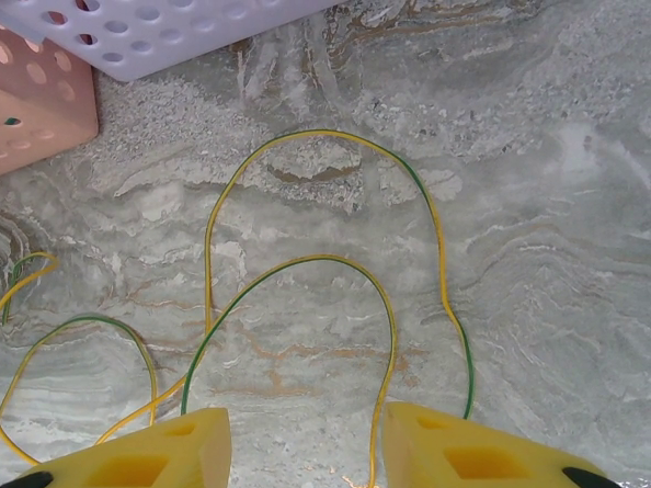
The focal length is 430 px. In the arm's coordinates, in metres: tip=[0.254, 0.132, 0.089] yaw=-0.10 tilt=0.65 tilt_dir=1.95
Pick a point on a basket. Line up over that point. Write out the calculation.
Basket: at (21, 93)
Going straight down, the gripper lands at: (371, 377)
Error right in the image ≈ -0.123 m
Error up in the image ≈ 0.112 m
Image right, in the arm's axes = (cos(yaw), sin(yaw)) = (cos(-0.10), sin(-0.10)) = (0.995, -0.100)
Image up, in the arm's axes = (-sin(yaw), cos(yaw)) = (0.100, 0.995)
Move = error right × image right + error up × image up = -0.123 × (0.995, -0.100) + 0.112 × (0.100, 0.995) = (-0.111, 0.124) m
New position = tip + move = (0.254, 0.132) + (-0.111, 0.124) = (0.143, 0.256) m
Length of the move = √((-0.111)² + 0.124²) = 0.166 m
Lined up before moving (within 0.02 m)? 0.166 ≥ 0.02, so no
